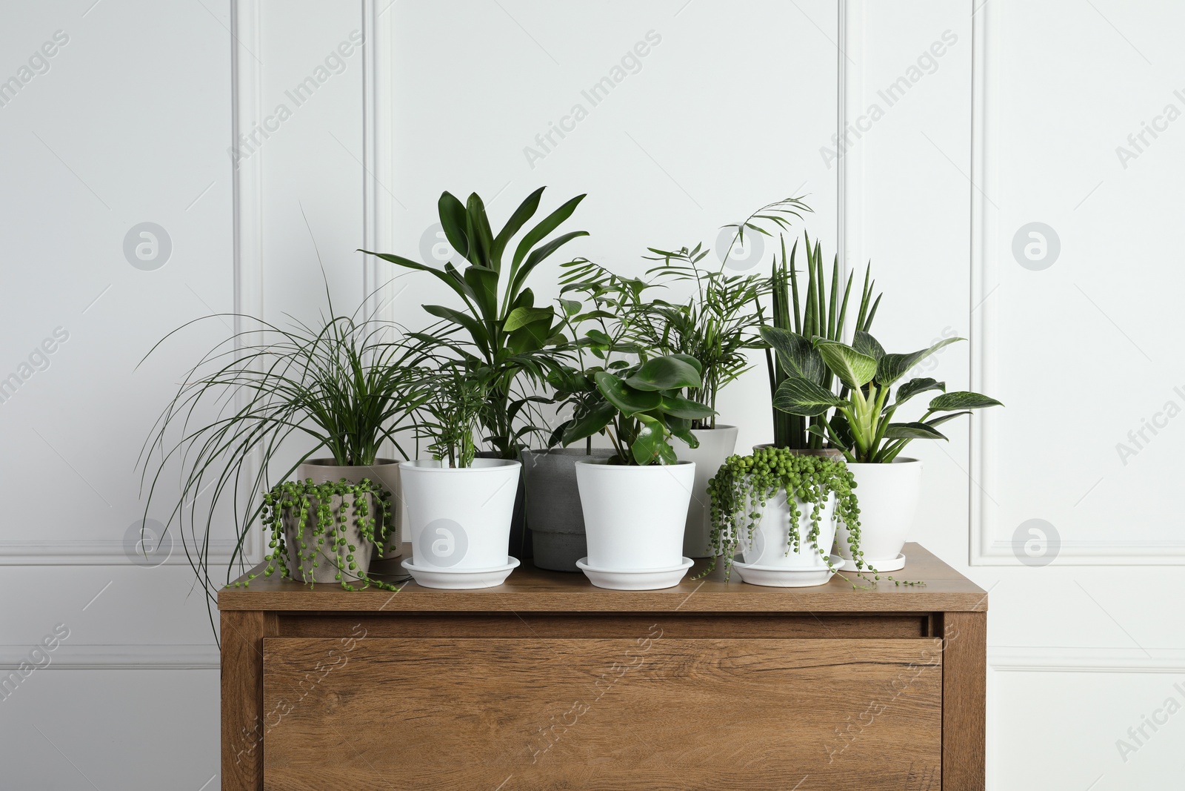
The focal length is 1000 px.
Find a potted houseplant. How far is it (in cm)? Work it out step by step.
Position in the image: (501, 316)
Edge pixels: (477, 195), (523, 554)
Size in the image = √((523 - 477)² + (554 - 195)²) = 362 px
Physical size ≈ 40.8 cm
Depth = focal length × physical size / size in the image = 1000 × 40.8 / 362 = 112.7 cm
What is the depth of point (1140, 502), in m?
1.37
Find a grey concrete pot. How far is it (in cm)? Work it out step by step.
Position in the image: (556, 505)
Edge pixels: (555, 448), (557, 571)
Size in the image = √((557 - 555)² + (571 - 448)²) = 123 px
Physical size ≈ 13.6 cm
Depth = focal length × physical size / size in the image = 1000 × 13.6 / 123 = 110.6 cm
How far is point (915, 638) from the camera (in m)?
1.01
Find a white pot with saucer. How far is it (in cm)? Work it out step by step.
Position in the image: (460, 522)
Edge pixels: (458, 587), (462, 468)
Size in the image = √((462 - 458)² + (587 - 468)²) = 119 px
Physical size ≈ 12.3 cm
Depth = focal length × physical size / size in the image = 1000 × 12.3 / 119 = 103.4 cm
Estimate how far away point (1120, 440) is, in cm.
137.8
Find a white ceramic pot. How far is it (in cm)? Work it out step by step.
Position in the image: (704, 471)
Edge pixels: (692, 557), (712, 428)
Size in the image = √((712 - 692)² + (557 - 428)²) = 131 px
Physical size ≈ 14.6 cm
Depth = focal length × physical size / size in the image = 1000 × 14.6 / 131 = 111.5 cm
